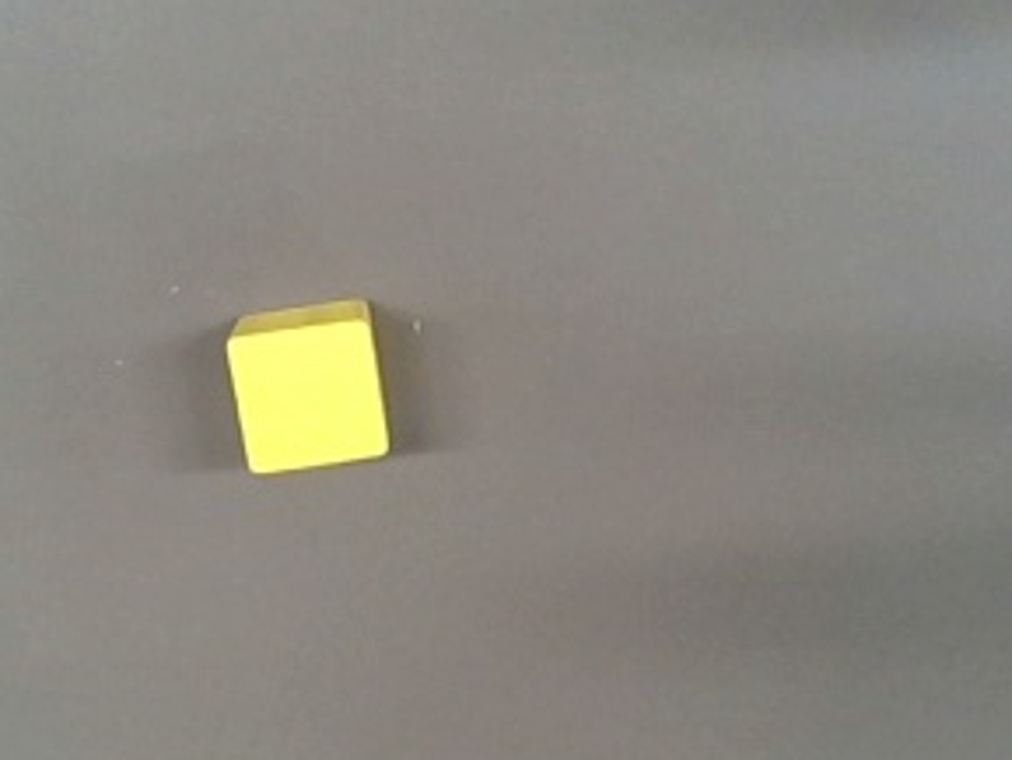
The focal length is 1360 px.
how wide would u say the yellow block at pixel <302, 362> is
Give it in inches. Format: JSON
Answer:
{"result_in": 1.9}
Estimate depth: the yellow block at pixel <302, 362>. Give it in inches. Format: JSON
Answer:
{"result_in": 18.3}
